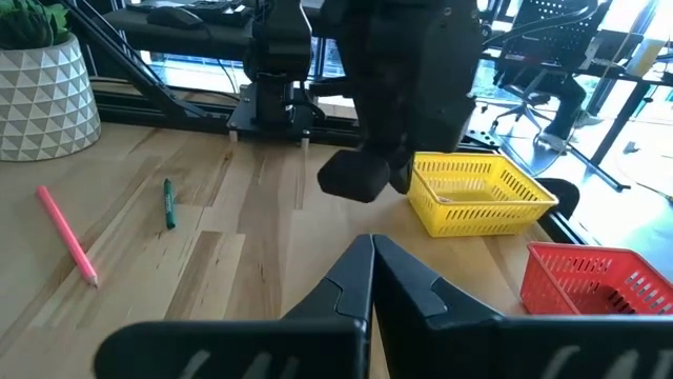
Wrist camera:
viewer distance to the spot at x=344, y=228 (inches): 14.8
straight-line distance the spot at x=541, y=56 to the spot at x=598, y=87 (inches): 73.8
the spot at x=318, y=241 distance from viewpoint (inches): 14.0
